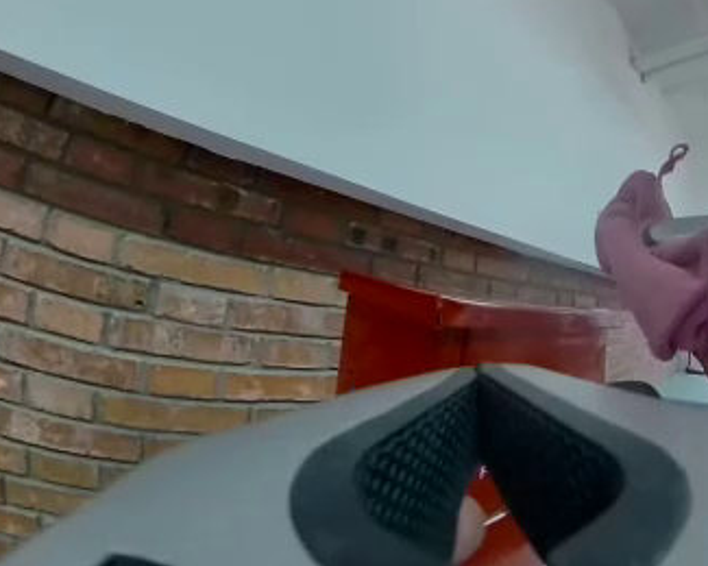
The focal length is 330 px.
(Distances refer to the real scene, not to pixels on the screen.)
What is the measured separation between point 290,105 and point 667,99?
3062mm

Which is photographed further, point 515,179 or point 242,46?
point 515,179

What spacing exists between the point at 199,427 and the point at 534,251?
0.804 m

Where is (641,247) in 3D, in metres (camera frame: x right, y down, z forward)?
(0.181, -0.014, 0.155)

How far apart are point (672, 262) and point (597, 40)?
5.344 ft

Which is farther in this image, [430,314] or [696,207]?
[696,207]

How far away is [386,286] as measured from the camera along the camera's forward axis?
0.311m

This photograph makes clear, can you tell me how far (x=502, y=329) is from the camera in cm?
27.7

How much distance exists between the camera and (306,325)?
62.7cm

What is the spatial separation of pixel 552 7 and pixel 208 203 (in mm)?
1259

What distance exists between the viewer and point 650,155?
1.224 m

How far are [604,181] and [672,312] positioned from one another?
3.716 ft

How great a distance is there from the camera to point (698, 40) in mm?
803

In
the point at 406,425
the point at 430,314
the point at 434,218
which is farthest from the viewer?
the point at 434,218

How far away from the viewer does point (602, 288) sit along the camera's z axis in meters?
1.175

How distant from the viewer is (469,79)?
1.906ft

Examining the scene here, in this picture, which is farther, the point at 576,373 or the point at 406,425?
the point at 576,373

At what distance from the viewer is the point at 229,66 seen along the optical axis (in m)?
0.396

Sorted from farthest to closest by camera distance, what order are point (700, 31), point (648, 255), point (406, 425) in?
point (700, 31)
point (648, 255)
point (406, 425)

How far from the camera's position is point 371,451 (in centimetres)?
7.7

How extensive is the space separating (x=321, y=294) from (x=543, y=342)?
418 millimetres

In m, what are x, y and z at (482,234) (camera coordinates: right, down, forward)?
(0.274, -0.101, 0.665)

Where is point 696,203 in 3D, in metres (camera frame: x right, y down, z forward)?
(3.288, -0.617, 1.974)
